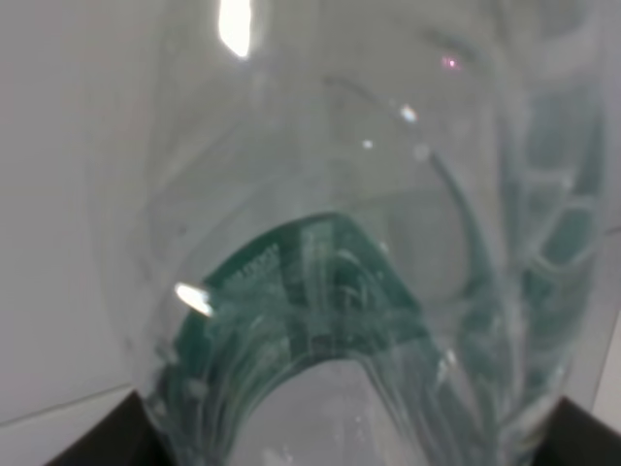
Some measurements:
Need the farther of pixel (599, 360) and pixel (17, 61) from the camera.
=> pixel (599, 360)
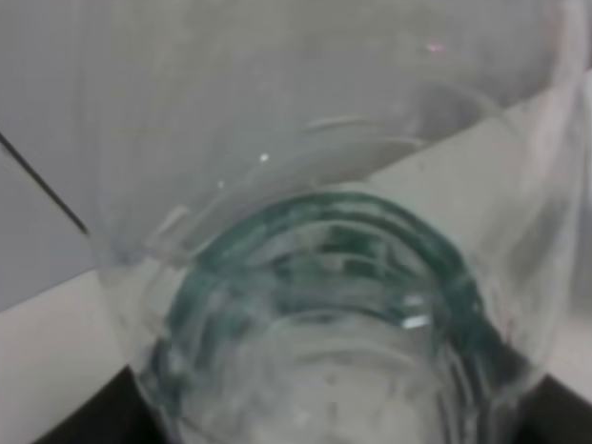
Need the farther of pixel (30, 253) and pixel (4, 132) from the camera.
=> pixel (30, 253)
